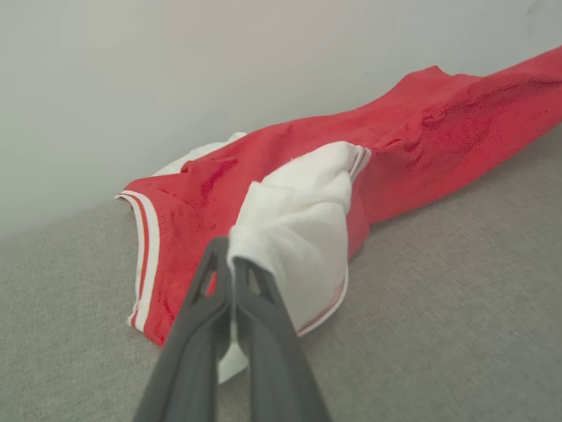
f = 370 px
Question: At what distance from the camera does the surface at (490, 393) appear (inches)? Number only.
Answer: 7.1

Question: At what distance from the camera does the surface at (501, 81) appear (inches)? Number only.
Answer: 10.5

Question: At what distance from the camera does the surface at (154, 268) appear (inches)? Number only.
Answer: 9.6

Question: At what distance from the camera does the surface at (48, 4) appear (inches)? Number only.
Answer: 14.9

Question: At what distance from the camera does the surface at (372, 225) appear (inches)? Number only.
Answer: 11.0

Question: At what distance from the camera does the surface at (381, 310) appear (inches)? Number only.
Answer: 8.7

